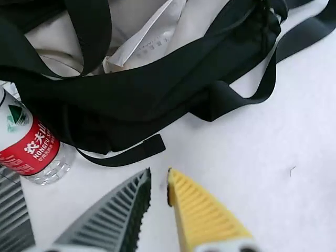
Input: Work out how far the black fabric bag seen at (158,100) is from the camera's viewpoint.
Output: Approx. 9.5 in.
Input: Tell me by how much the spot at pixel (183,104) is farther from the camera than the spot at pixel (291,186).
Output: Approx. 2.3 in.
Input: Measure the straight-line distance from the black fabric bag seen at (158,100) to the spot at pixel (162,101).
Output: Approx. 0.6 in.
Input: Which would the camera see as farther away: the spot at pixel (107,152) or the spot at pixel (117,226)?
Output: The spot at pixel (107,152).
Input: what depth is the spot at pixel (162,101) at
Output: Approx. 10.1 in.
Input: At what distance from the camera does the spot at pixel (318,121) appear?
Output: Approx. 10.4 in.
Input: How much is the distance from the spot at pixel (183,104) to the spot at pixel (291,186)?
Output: Approx. 5.7 in.
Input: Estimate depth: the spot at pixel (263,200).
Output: Approx. 9.1 in.
